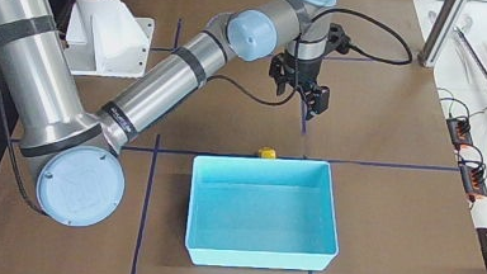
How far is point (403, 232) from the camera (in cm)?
111.6
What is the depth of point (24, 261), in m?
1.07
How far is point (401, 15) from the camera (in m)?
1.58
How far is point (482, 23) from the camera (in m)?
1.72
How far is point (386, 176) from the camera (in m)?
1.21
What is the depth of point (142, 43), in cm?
146.8
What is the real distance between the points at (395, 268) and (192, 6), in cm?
107.1
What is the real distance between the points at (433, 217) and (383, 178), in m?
0.15
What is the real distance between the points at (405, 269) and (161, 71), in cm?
70.0
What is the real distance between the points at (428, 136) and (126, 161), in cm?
82.0
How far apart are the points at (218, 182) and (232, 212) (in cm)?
9.5
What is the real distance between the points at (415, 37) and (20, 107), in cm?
131.3
